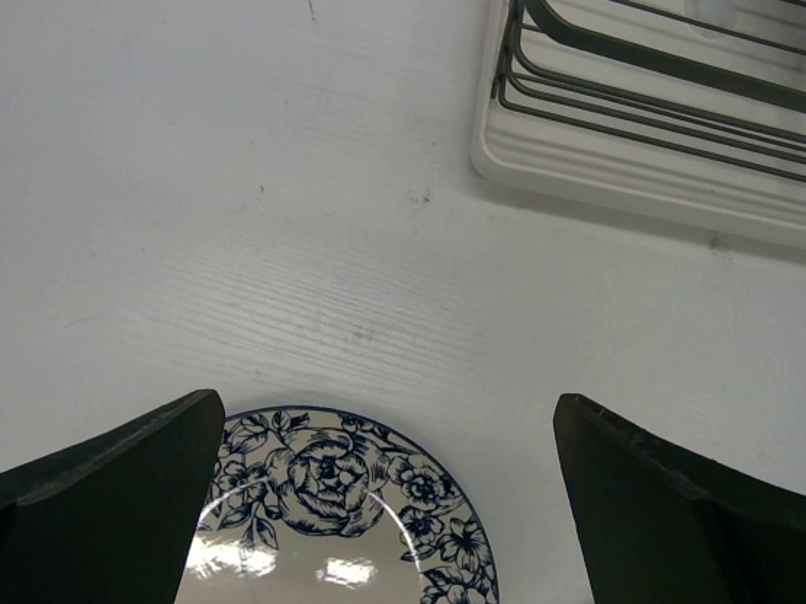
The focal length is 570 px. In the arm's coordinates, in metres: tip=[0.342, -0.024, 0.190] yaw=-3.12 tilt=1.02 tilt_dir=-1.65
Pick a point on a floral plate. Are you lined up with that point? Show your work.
Floral plate: pixel (339, 562)
Going straight down, the gripper lands at: (347, 406)
Offset right in the image ≈ -0.003 m
Offset up in the image ≈ -0.084 m
Image right, in the arm's axes = (cos(yaw), sin(yaw)) = (cos(-3.12), sin(-3.12)) = (-1.000, -0.022)
Image up, in the arm's axes = (-sin(yaw), cos(yaw)) = (0.022, -1.000)
Move = offset right · image right + offset up · image up = -0.003 · (-1.000, -0.022) + (-0.084) · (0.022, -1.000) = (0.001, 0.084) m
Goal = tip + move = (0.342, -0.024) + (0.001, 0.084) = (0.343, 0.060) m
Distance to move = √(0.001² + 0.084²) = 0.084 m
Lined up (within 0.02 m)? 0.084 ≥ 0.02, so no
